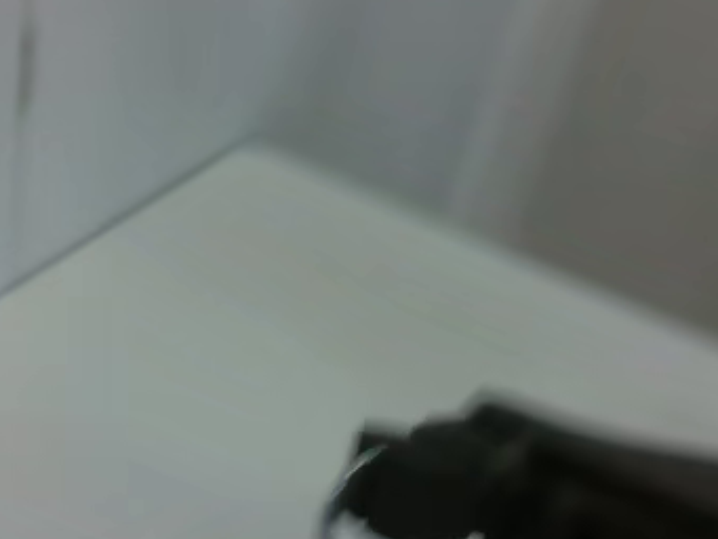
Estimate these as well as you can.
What's the depth of pixel column 407, row 422 in this frame? Report lengths in cm. Leave out the unit. 65.2
Say the depth of pixel column 409, row 66. Report lengths in cm. Leave out the unit. 102.9
Report the depth value at pixel column 38, row 85. Report lengths in cm. Leave out the unit. 58.0
Please compare pixel column 390, row 66 and pixel column 434, row 287 and say which is nearer to the camera. pixel column 434, row 287
how far away is pixel column 135, row 521 from the camera in this shot
Report lengths in cm. Leave out the unit. 54.9
camera to pixel column 464, row 249 distance pls
Report lengths in cm. Leave out the unit. 80.9
